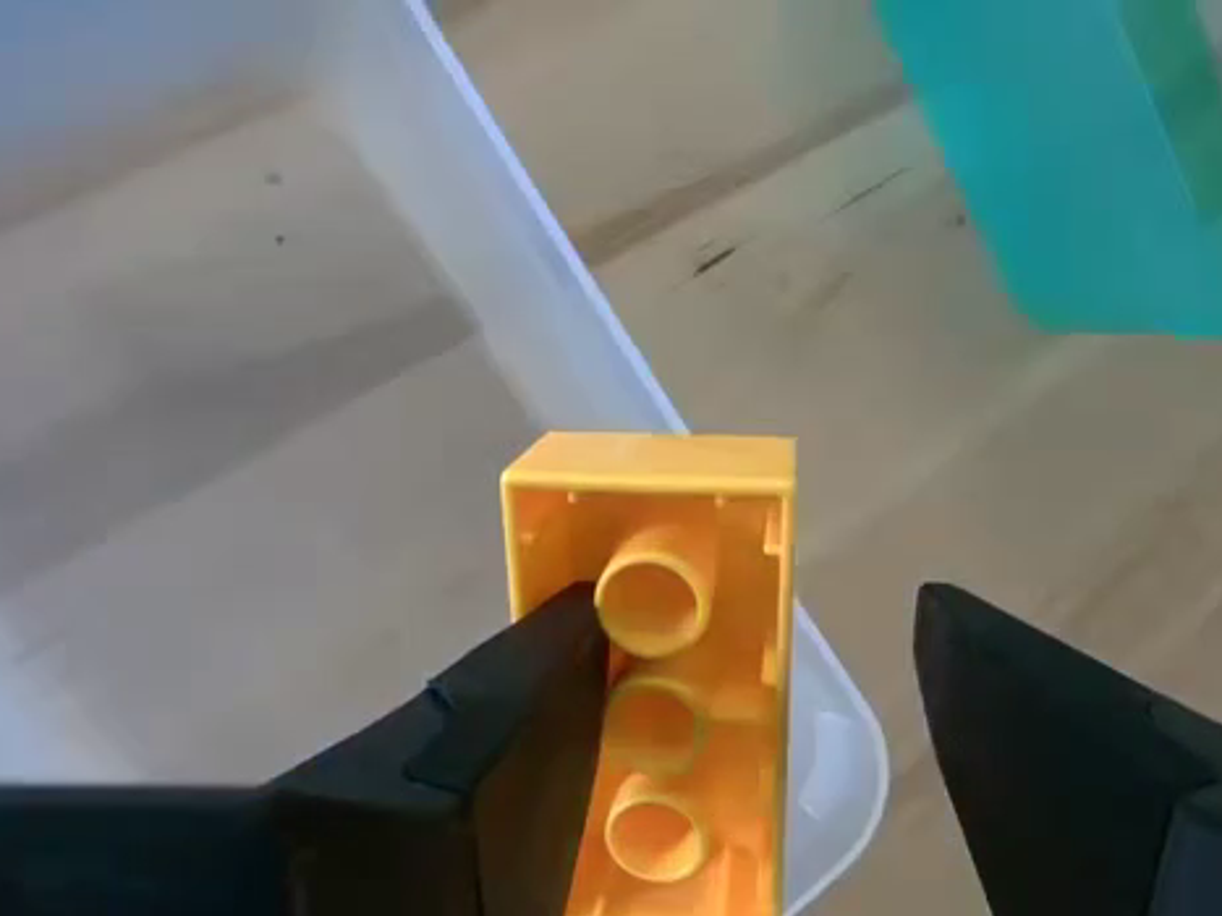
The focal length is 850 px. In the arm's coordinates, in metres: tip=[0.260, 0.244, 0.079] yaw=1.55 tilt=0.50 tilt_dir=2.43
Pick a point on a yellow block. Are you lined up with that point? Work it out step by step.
Yellow block: pixel (652, 684)
Spot straight below the gripper: (611, 571)
Error right in the picture ≈ -0.019 m, ignoring height (the point only appears right of the landing spot because of the viewpoint)
Error up in the picture ≈ -0.003 m
Picture right, in the arm's axes = (cos(yaw), sin(yaw)) = (cos(1.55), sin(1.55)) = (0.021, 1.000)
Picture up, in the arm's axes = (-sin(yaw), cos(yaw)) = (-1.000, 0.021)
Move = error right × picture right + error up × picture up = -0.019 × (0.021, 1.000) + (-0.003) × (-1.000, 0.021) = (0.003, -0.019) m
Target = tip + move = (0.260, 0.244) + (0.003, -0.019) = (0.263, 0.225) m
Distance to move = √(0.003² + (-0.019)²) = 0.019 m
Lined up (within 0.02 m)? 0.019 < 0.02, so yes
